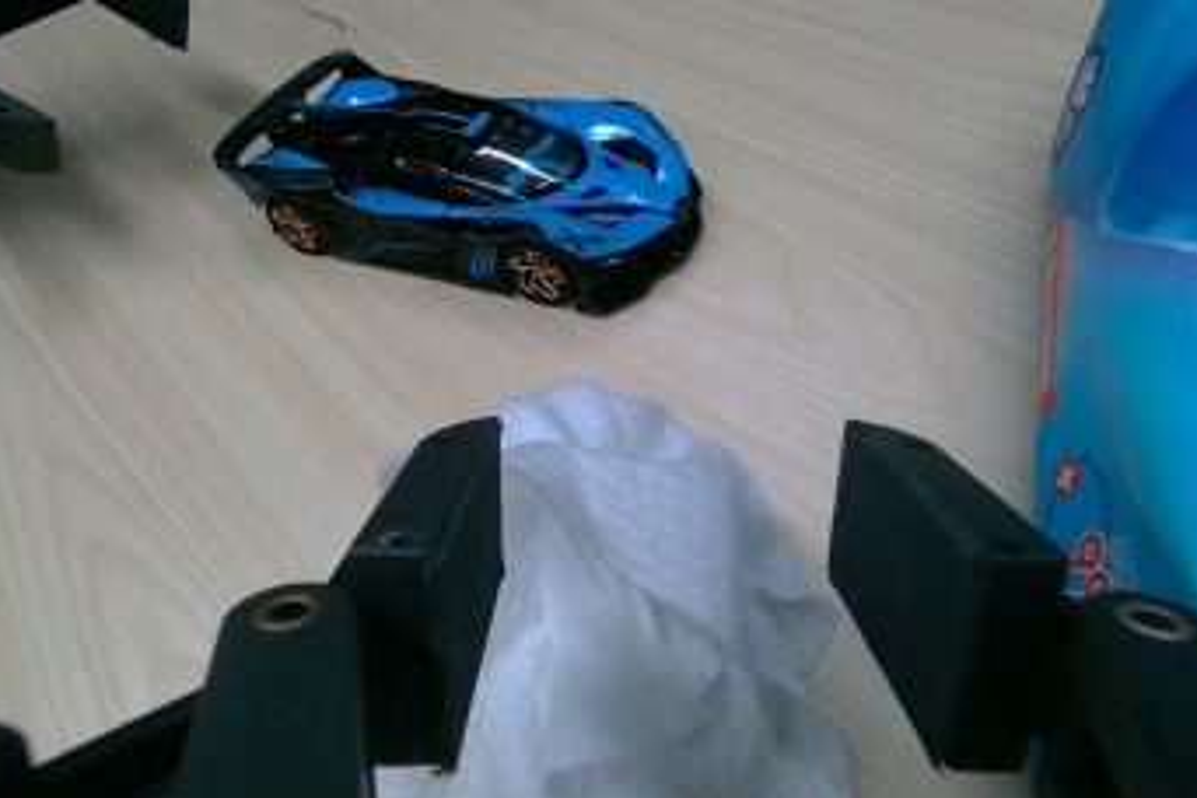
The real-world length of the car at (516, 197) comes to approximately 0.153 meters.
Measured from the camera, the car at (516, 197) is 0.211 meters away.
